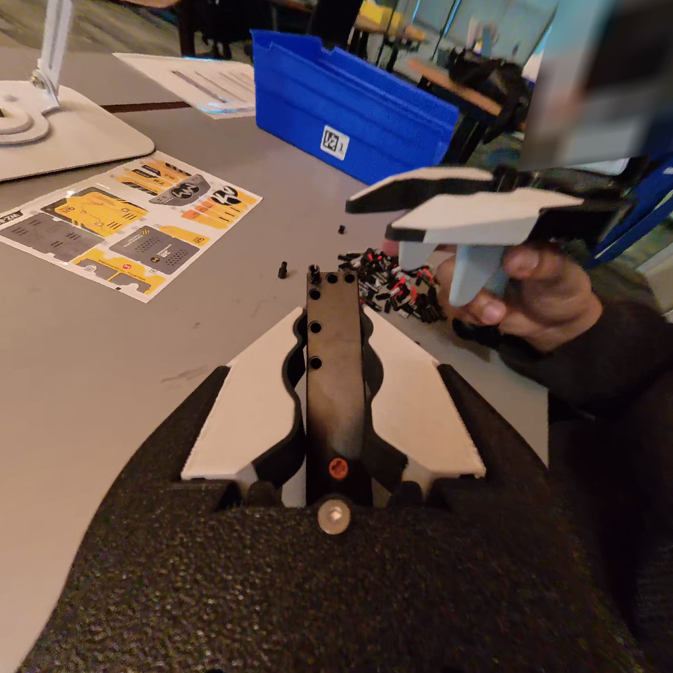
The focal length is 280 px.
How far off is the grey table near (109, 364) from whoever took this picture?
(A) 6.7 inches
(B) 9.6 inches
Answer: A
How far into the scene is the red pin near (338, 468), counting from the camera?
(A) 4.0 inches
(B) 6.6 inches
(C) 17.3 inches
(D) 10.6 inches
Answer: A
Work out how far the black pin near (314, 271) is from the camera's viewpoint.
(A) 11.0 inches
(B) 22.6 inches
(C) 5.3 inches
Answer: C
distance from camera to the surface at (185, 83)?
(A) 5.4 inches
(B) 18.1 inches
(C) 8.0 inches
(D) 12.0 inches
Answer: B
Quick check: how far is the black pin near (314, 271) from the blue bin near (346, 113)?
(A) 14.4 inches
(B) 9.9 inches
Answer: A
The surface at (241, 66) vs the blue bin near (346, 113): how much deeper into the scene is the first?
(A) 14.9 inches
(B) 5.3 inches
(C) 8.9 inches
Answer: C
